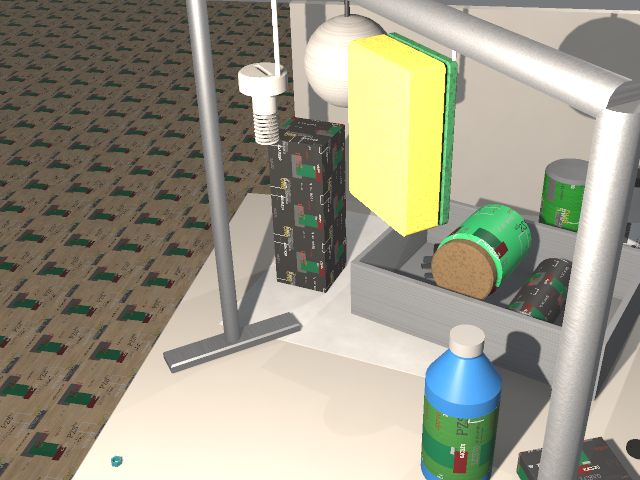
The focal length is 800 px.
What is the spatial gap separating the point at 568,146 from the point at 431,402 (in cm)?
91.5

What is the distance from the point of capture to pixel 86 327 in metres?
2.47

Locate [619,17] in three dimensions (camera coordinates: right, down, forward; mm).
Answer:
(505, -375, 1353)

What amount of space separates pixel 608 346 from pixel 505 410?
4.91 inches

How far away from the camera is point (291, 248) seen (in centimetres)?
101.4

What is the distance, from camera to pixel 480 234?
0.91 metres

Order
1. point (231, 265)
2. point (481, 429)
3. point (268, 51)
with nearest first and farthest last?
point (481, 429)
point (231, 265)
point (268, 51)

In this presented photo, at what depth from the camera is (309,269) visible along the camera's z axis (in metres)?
1.02

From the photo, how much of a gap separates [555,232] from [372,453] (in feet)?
1.27

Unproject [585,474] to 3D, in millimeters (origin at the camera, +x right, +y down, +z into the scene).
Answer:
(241, 213, 729)

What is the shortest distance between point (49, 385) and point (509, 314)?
1.72 m

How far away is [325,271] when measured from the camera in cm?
101.0

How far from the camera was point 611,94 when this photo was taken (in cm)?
29.7

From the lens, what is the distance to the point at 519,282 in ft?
3.38

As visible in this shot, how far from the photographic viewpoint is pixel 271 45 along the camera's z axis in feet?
15.64

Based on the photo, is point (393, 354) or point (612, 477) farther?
point (393, 354)

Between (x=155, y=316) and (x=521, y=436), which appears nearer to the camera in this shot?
(x=521, y=436)
